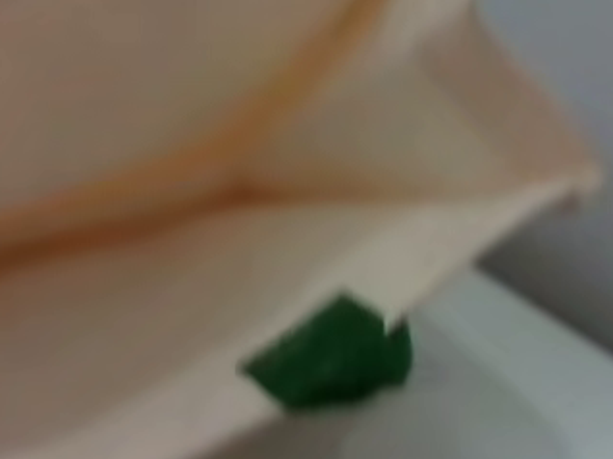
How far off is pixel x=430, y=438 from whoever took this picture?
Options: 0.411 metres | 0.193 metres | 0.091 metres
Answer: 0.411 metres
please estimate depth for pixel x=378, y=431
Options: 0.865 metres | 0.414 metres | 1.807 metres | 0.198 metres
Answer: 0.414 metres
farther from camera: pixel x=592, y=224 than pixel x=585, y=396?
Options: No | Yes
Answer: Yes
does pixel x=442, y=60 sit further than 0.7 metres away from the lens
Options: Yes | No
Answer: No
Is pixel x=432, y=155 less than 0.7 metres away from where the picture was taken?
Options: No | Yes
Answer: Yes
